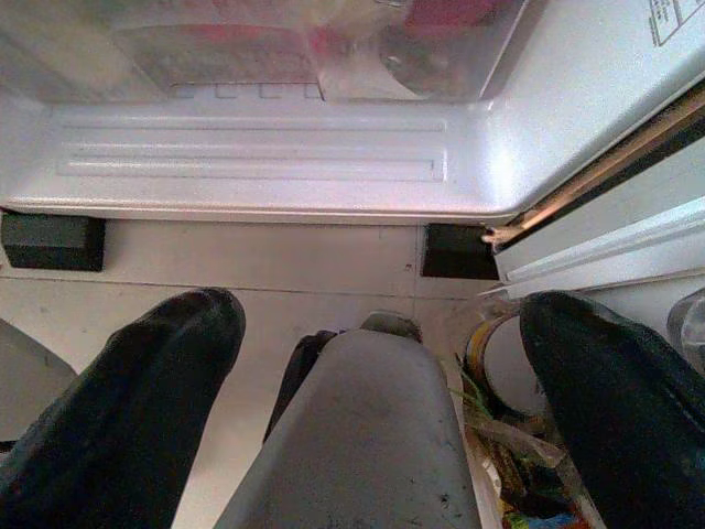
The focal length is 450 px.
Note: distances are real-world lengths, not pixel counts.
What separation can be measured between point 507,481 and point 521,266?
22.0 cm

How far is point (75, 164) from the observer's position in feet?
1.644

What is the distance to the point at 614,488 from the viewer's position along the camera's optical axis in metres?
0.074

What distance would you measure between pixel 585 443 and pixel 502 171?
0.399 meters

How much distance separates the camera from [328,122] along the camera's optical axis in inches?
19.15

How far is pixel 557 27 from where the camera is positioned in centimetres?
32.2

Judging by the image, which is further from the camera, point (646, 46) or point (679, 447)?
point (646, 46)

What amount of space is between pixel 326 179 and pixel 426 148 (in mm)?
112

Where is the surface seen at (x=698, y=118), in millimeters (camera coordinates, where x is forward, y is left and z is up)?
(206, -161, 65)

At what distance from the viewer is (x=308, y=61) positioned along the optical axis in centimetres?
42.8

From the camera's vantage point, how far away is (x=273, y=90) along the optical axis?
0.489 m

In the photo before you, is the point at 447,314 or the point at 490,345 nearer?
the point at 490,345

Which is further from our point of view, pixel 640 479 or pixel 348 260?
pixel 348 260

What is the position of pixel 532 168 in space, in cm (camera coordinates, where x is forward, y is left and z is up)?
(39.7, -16.1, 8.2)

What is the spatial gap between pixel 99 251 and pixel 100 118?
17.1 cm

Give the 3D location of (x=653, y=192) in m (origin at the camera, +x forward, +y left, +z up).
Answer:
(0.231, -0.157, 0.035)

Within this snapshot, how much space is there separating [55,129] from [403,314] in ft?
1.499

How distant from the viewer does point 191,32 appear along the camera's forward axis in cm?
39.8

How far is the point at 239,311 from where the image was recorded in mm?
106

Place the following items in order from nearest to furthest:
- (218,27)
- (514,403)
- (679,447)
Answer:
(679,447), (218,27), (514,403)

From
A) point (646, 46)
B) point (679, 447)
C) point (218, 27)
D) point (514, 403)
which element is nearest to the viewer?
point (679, 447)

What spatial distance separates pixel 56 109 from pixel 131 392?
1.882 ft

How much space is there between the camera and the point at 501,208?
444mm
